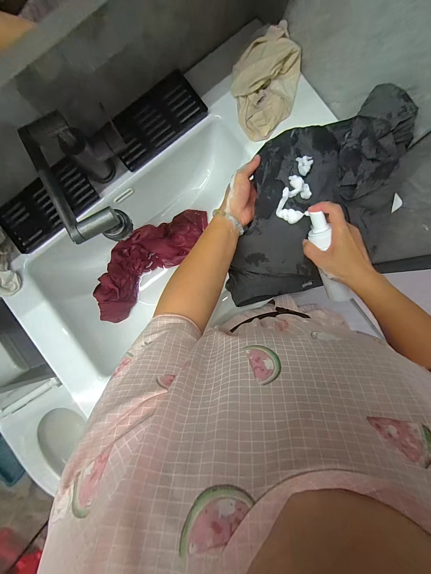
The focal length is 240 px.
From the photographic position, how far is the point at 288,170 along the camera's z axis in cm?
39.2

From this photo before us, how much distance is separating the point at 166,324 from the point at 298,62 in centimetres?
58.0

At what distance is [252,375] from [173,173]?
1.883 feet

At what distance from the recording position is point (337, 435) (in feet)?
0.528

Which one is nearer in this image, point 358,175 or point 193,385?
point 193,385

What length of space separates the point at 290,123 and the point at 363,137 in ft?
0.574

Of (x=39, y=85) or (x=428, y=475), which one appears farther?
(x=39, y=85)

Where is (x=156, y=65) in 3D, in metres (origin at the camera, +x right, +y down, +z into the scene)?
(-0.113, -0.425, 0.461)

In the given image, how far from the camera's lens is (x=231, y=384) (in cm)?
19.8

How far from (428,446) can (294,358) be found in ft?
0.320

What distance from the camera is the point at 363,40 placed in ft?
1.205

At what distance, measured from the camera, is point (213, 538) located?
129mm

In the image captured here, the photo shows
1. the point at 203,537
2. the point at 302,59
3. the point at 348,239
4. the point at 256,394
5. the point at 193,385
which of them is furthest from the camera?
the point at 302,59

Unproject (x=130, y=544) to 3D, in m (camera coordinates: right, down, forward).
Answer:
(-0.045, 0.136, 0.128)

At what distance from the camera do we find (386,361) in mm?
208

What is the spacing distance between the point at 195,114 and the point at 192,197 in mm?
184

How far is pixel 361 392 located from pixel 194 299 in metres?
0.220

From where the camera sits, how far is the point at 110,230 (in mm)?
375

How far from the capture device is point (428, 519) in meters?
0.130

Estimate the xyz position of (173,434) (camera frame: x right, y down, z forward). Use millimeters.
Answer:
(-30, 106, 172)

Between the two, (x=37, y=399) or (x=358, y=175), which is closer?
(x=358, y=175)

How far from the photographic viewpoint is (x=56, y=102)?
16.96 inches

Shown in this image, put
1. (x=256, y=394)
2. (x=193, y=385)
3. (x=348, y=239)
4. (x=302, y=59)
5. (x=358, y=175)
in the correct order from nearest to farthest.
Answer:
(x=256, y=394), (x=193, y=385), (x=348, y=239), (x=358, y=175), (x=302, y=59)
